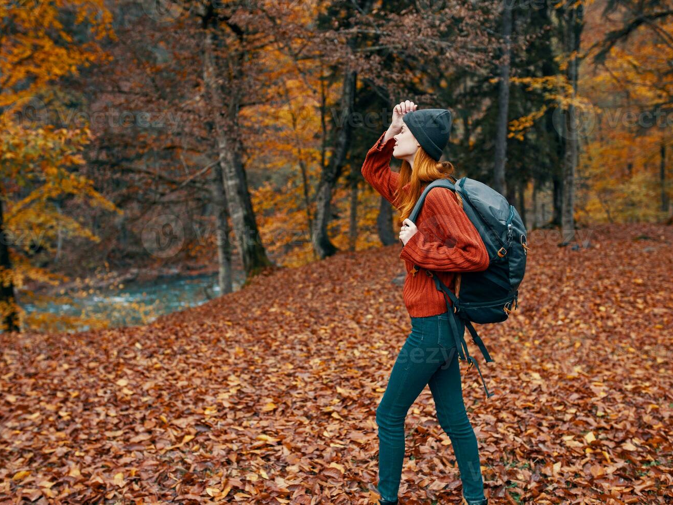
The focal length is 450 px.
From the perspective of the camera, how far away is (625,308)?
795 centimetres

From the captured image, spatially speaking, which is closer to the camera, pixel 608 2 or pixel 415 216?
pixel 415 216

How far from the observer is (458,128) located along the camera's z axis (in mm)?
17732

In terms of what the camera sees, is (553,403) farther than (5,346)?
No

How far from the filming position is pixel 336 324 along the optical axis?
7.84m

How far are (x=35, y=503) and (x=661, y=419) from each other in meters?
5.22

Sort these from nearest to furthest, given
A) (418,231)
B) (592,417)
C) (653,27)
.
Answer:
(418,231) → (592,417) → (653,27)

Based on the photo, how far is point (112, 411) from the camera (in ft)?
15.2

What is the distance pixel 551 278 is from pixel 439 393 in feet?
28.0

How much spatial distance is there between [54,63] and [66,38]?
72cm

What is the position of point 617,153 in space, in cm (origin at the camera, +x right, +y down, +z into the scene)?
(1438, -505, 2329)

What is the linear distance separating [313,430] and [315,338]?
2.98 metres

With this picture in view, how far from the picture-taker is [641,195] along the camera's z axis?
23.5 metres

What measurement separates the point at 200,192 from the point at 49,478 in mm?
12419

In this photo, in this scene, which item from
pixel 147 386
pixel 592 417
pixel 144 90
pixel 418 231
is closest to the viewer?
pixel 418 231

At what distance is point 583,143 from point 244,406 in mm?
27341

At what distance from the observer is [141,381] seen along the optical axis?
541 centimetres

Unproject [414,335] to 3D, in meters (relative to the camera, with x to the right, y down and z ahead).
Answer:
(0.40, 0.43, 2.34)

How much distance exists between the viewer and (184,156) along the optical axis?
14.5 m

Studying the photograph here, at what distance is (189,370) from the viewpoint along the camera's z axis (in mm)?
5799

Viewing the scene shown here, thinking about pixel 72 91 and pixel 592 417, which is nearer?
pixel 592 417

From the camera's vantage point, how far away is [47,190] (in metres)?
10.2

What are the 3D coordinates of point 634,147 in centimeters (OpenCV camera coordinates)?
(1490, -527, 2276)
